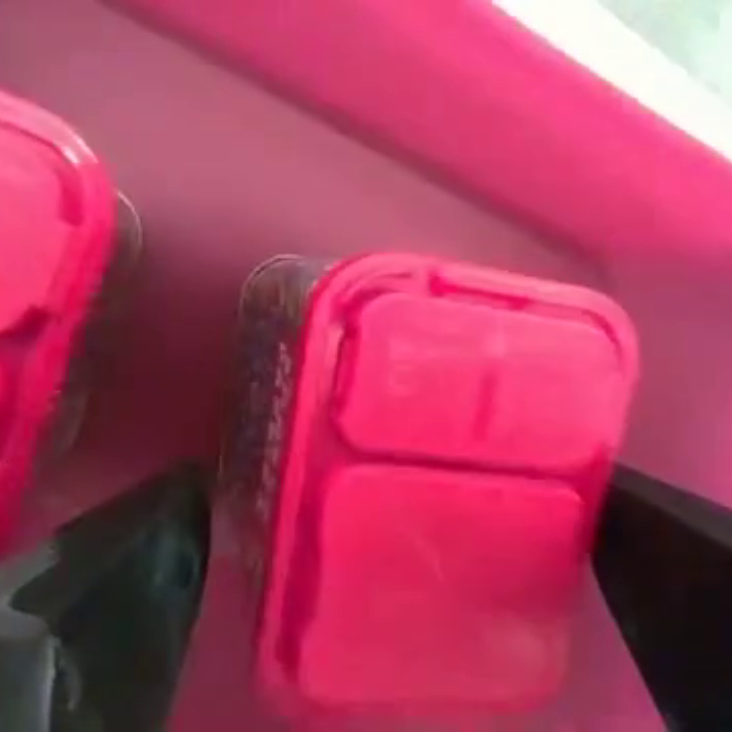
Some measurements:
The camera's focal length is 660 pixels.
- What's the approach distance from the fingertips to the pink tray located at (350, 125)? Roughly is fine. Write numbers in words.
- seventy-one millimetres
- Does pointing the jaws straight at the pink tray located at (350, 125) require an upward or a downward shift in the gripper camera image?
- up
